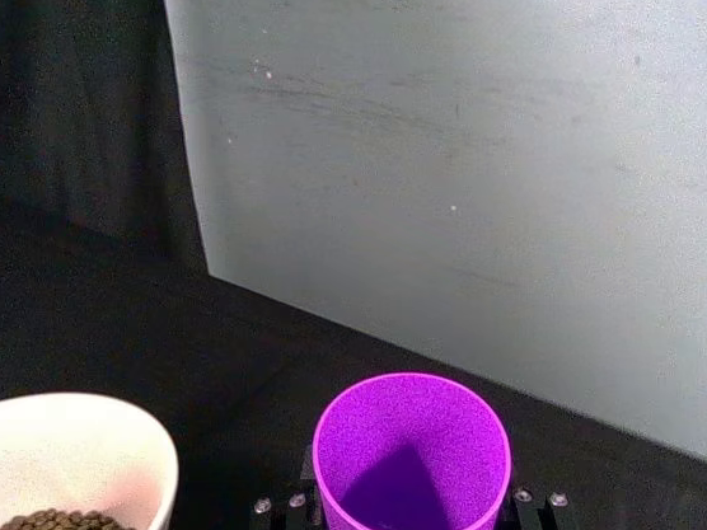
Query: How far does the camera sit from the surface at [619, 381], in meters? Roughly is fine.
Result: 0.66 meters.
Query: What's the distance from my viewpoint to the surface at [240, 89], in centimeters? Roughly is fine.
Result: 81 centimeters.
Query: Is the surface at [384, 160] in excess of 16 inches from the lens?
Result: Yes.
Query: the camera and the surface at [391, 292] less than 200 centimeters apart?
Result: Yes.
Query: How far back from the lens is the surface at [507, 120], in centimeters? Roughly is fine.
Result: 62 centimeters.
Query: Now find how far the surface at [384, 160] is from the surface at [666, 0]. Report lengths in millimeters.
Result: 373 millimeters.
